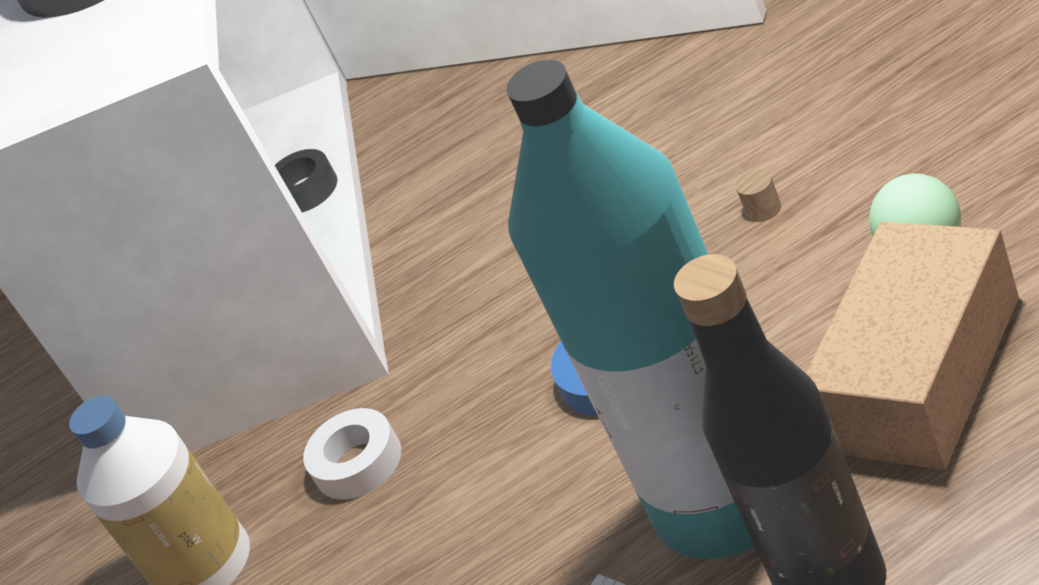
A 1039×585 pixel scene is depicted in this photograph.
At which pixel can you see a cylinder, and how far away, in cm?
(758, 195), 127.0 cm

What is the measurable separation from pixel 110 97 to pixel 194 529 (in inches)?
10.34

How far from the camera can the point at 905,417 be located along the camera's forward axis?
41.84 inches

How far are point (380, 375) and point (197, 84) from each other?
0.26 metres

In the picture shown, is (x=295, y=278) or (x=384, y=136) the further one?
(x=384, y=136)

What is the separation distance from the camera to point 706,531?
1.08 meters

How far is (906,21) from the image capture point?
1.38 metres

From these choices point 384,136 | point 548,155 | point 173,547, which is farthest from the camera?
point 384,136

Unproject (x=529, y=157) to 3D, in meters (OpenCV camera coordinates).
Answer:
(0.005, -0.065, 0.947)

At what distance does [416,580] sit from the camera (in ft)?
3.83

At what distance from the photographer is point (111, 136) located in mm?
1164

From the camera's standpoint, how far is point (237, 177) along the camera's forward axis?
1.20m

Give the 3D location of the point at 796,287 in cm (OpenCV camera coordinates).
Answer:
(17.2, -0.3, 122.8)

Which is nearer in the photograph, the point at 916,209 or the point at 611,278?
the point at 611,278

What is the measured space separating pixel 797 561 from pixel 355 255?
1.616 ft

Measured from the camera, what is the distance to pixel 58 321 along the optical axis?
124.3 centimetres

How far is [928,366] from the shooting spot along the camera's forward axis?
41.88 inches

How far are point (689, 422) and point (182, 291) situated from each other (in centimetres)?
37.7
